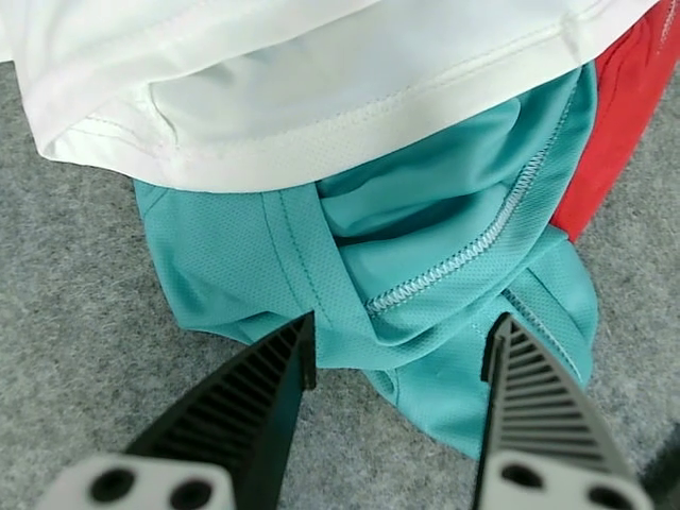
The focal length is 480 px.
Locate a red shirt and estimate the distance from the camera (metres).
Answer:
(627, 118), 0.192 metres

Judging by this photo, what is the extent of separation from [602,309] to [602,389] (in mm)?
33

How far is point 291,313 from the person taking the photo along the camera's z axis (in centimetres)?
14.4

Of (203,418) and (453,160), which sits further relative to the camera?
(453,160)

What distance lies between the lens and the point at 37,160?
17.2cm

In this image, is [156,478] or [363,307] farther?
[363,307]

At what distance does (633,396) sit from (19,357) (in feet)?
0.789

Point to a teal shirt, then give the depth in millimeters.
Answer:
(425, 213), 155 millimeters

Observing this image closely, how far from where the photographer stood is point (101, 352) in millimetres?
173

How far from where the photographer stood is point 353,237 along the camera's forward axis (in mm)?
150

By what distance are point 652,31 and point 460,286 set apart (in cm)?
13.4

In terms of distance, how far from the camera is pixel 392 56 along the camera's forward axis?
5.45 inches

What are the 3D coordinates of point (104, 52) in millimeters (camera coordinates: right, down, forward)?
(-64, -55, 136)

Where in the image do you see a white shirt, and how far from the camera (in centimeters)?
[320,74], 13.7 centimeters

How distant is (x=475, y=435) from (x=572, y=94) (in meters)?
0.122

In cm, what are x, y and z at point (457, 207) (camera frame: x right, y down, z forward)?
(4.1, -1.4, 15.7)

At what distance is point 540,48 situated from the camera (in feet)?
0.490

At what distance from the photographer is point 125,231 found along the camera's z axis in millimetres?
175

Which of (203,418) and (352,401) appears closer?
(203,418)

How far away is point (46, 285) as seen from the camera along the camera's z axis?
0.171 meters
